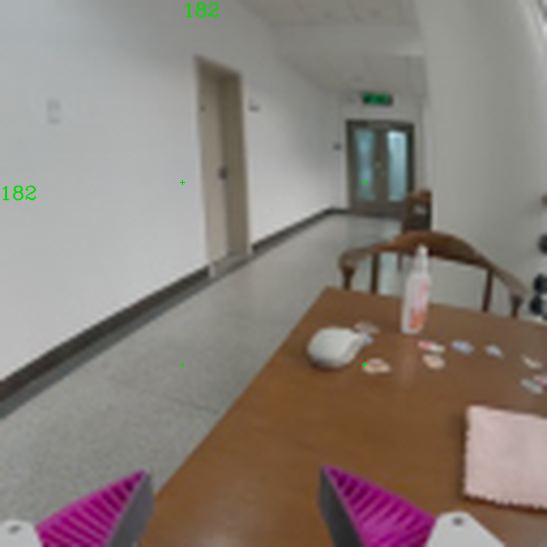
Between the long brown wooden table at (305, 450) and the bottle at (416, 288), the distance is 1.2 ft.
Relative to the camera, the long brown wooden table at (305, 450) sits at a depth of 1.2 ft.
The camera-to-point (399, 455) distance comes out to 1.1 ft.
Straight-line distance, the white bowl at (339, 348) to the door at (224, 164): 12.5 ft.
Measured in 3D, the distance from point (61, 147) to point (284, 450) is 7.0 ft.
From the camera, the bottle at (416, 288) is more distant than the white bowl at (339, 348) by 0.3 ft.
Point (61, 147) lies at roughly 6.0 ft from the camera.
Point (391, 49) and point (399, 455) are 18.2 ft apart.
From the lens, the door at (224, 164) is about 13.2 ft away.
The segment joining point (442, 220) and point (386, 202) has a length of 19.2 ft.
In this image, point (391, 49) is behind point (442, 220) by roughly 8.7 ft.
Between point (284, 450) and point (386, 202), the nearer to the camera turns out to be point (284, 450).
